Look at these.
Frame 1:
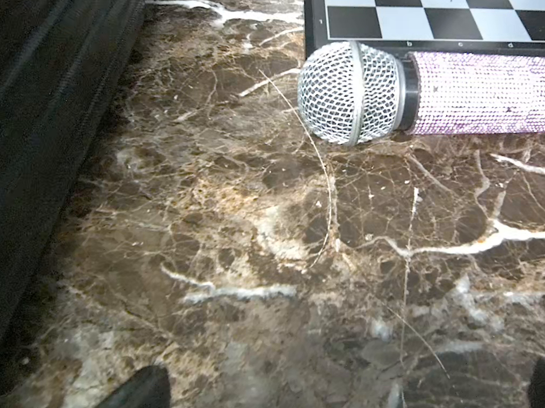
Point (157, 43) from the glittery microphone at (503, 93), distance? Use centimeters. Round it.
22 cm

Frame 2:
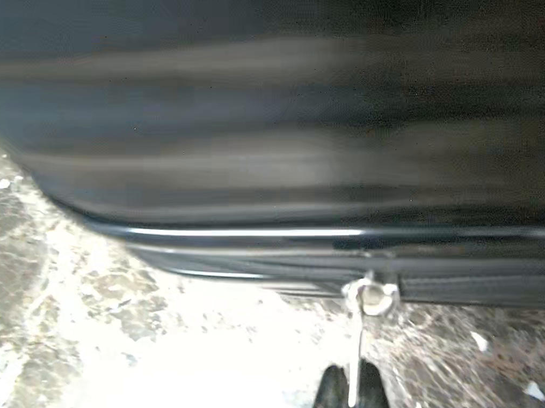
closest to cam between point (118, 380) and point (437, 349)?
point (437, 349)

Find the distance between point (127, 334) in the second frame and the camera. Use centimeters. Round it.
22 cm

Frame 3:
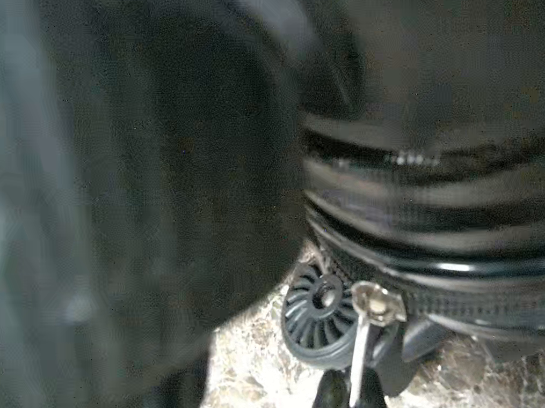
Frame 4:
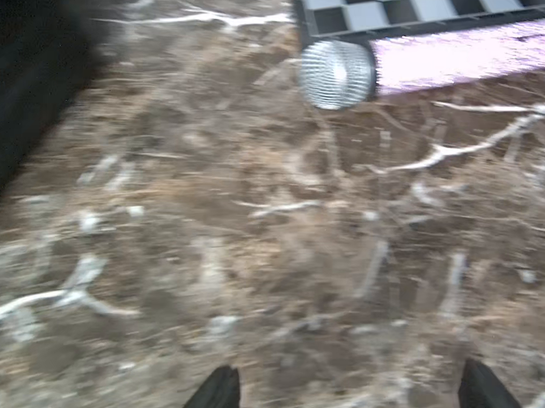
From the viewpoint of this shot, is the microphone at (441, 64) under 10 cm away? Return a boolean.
false

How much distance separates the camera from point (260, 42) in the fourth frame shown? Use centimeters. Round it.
34 cm

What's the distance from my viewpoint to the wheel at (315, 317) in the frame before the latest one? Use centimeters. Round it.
17 cm

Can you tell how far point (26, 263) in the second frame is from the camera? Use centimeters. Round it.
26 cm

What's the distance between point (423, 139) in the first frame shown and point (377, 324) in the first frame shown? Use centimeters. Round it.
10 cm

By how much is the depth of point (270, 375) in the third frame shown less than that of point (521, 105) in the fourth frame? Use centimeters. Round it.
6 cm

